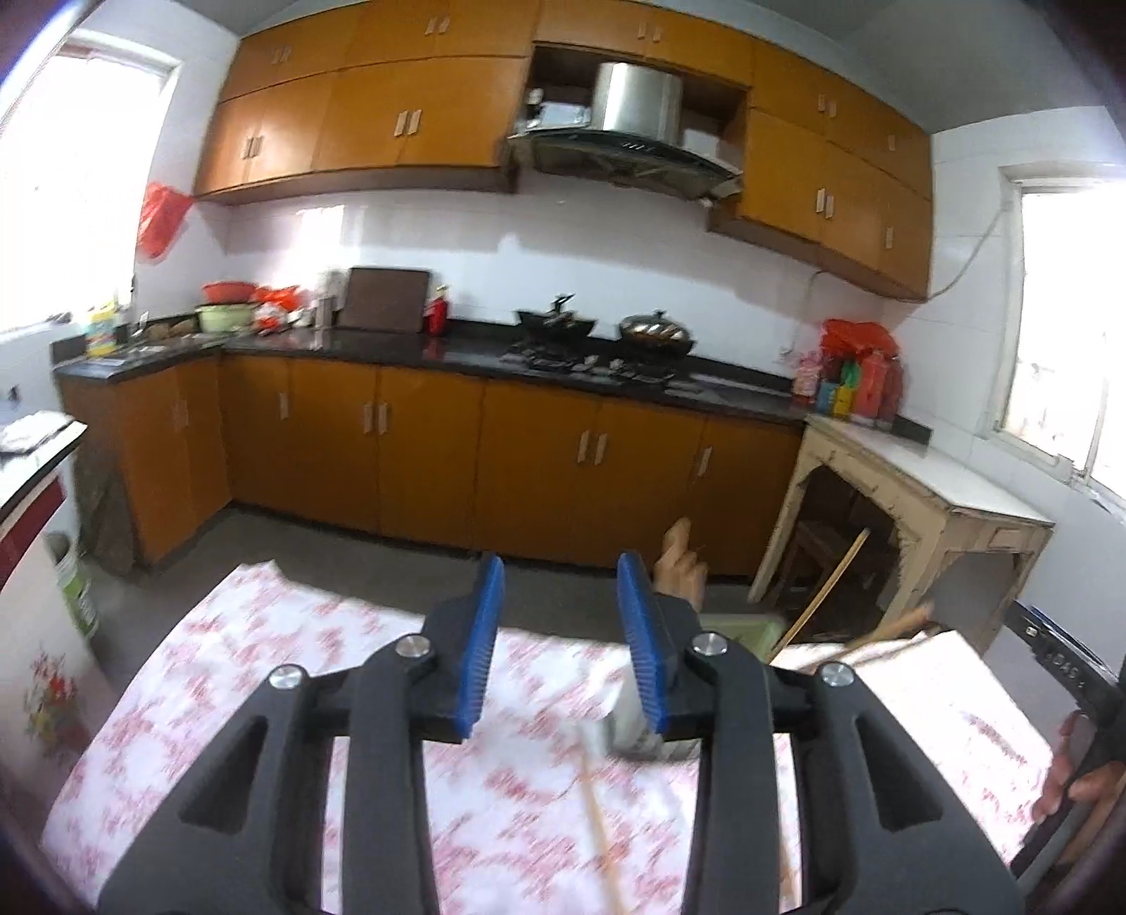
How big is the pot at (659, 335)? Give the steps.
True span ≈ 28.8 cm
Edge pixels: (622, 321), (694, 344)
Span in pixels = √((694 - 622)² + (344 - 321)²) = 76 px
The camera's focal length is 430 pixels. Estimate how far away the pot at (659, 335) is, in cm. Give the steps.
Distance from the camera = focal length × true span / span in pixels = 430 × 28.8 / 76 = 162.9 cm
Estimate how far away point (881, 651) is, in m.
0.491
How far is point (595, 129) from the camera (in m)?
1.168
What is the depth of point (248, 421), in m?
1.405
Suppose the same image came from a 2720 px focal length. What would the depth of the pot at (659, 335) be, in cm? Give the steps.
Distance from the camera = focal length × true span / span in pixels = 2720 × 28.8 / 76 = 1030.7 cm
